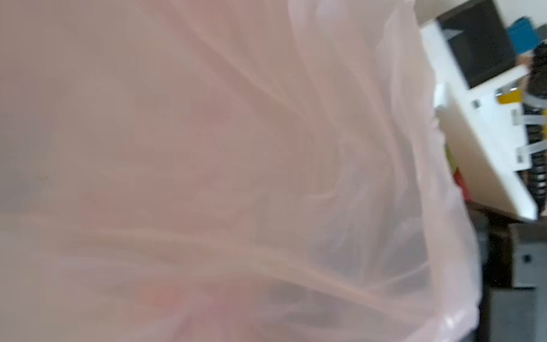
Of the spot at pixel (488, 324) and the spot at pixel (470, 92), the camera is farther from the spot at pixel (470, 92).
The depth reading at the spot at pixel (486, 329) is 13.9 cm.
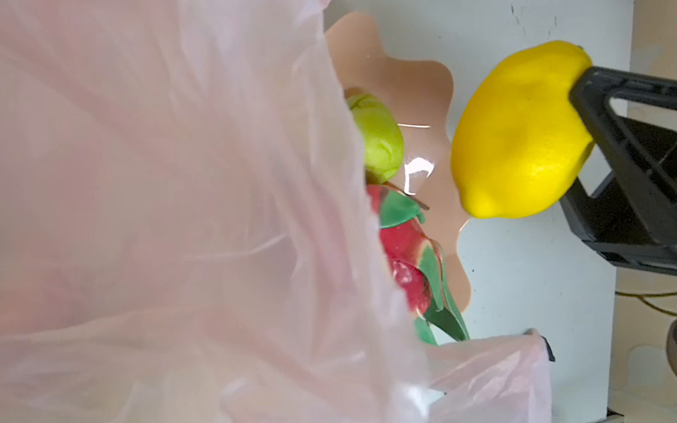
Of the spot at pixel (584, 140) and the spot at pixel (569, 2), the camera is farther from the spot at pixel (569, 2).
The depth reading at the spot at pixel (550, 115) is 22.4 cm.
